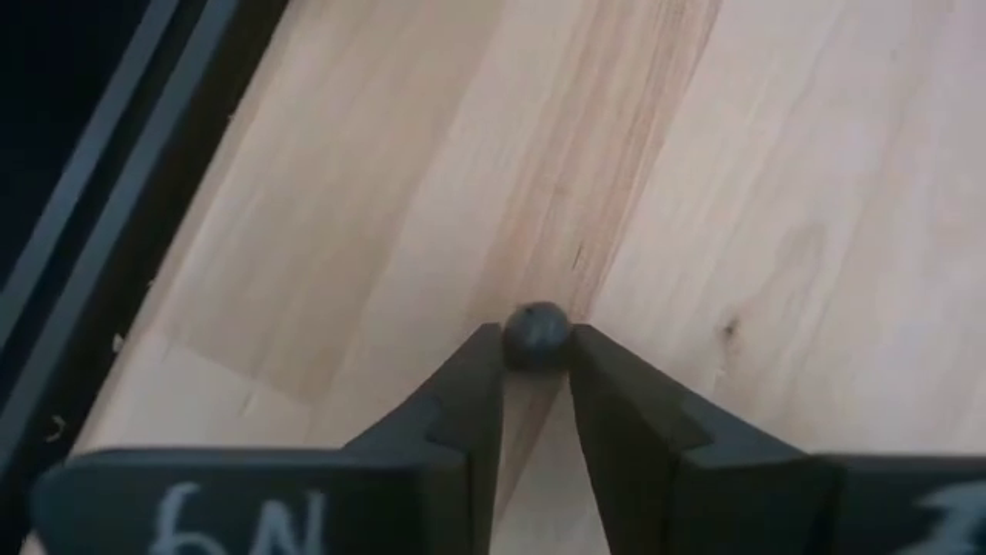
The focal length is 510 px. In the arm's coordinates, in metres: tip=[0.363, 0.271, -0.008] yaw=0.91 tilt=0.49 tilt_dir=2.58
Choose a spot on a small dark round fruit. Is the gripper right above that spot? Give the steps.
Small dark round fruit: pixel (538, 335)
Where the gripper would land: (539, 365)
Offset right in the picture ≈ -0.001 m
Offset up in the picture ≈ 0.006 m
Picture right, in the arm's axes = (cos(yaw), sin(yaw)) = (cos(0.91), sin(0.91)) = (0.614, 0.790)
Picture up, in the arm's axes = (-sin(yaw), cos(yaw)) = (-0.790, 0.614)
Move = offset right × picture right + offset up × picture up = -0.001 × (0.614, 0.790) + 0.006 × (-0.790, 0.614) = (-0.005, 0.003) m
Target = tip + move = (0.363, 0.271) + (-0.005, 0.003) = (0.358, 0.274) m
Distance to move = √((-0.005)² + 0.003²) = 0.006 m
Lined up (within 0.02 m)? 0.006 < 0.02, so yes
